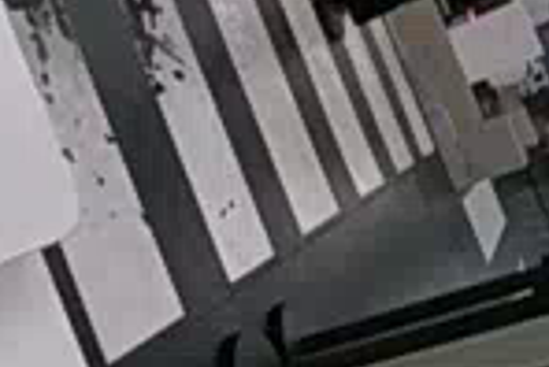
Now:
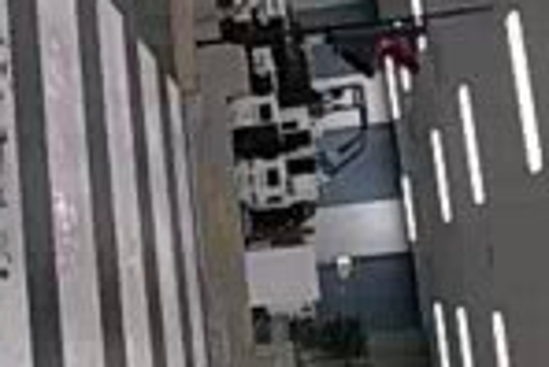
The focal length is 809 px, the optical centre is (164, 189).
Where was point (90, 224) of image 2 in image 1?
[259, 18]
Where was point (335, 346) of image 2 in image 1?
out of view
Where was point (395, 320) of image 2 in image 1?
out of view
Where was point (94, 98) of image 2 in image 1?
out of view
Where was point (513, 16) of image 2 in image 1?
out of view
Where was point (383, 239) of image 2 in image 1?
out of view
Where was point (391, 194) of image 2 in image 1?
out of view
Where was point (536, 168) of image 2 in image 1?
out of view
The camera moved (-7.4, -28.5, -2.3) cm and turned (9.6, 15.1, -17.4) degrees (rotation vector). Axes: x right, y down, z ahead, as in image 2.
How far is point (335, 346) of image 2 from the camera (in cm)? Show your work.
Same point in image 1: out of view, so can't triangulate
Depth ≈ 1411.4 cm
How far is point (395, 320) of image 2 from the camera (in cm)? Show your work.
Same point in image 1: out of view, so can't triangulate
Depth ≈ 1395.4 cm
